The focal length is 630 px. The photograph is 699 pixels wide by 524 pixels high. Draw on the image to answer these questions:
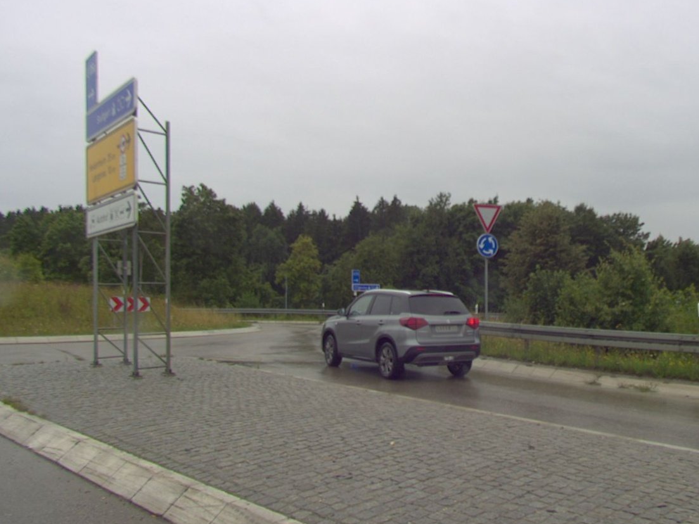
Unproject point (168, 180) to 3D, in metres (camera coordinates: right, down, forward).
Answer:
(-2.67, -1.17, 9.97)

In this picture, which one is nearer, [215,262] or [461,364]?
[461,364]

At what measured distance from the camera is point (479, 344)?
1120 cm

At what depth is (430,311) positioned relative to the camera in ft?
35.7

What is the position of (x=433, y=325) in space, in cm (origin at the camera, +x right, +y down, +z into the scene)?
(147, 108, 1082)

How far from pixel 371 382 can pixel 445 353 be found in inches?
55.9

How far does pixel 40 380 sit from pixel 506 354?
9.03m

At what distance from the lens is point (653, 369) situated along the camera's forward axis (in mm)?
10826

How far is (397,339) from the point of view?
1089 cm

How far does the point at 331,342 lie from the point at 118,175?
17.8ft

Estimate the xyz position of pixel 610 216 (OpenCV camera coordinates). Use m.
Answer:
(30.35, -5.21, 70.62)

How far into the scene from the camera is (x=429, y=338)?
10.7m

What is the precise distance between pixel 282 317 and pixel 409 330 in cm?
3979

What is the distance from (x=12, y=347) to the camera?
55.4 feet

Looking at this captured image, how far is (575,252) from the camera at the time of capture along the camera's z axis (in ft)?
94.0

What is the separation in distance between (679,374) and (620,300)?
22.8 ft

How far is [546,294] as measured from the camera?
73.8 ft

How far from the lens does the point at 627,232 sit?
228ft

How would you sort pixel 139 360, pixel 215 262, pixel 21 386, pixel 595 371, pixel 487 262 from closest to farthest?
pixel 21 386 < pixel 595 371 < pixel 139 360 < pixel 215 262 < pixel 487 262

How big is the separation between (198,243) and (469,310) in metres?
48.0

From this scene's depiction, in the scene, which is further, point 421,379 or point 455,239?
point 455,239

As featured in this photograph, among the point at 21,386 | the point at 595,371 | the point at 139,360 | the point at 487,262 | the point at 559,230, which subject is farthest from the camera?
the point at 487,262
